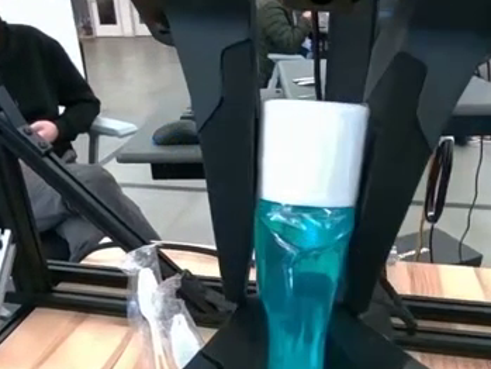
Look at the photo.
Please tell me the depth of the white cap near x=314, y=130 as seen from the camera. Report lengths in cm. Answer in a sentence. The white cap near x=314, y=130 sits about 8.2 cm away.
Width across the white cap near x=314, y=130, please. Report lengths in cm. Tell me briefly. Around 1.9 cm across.
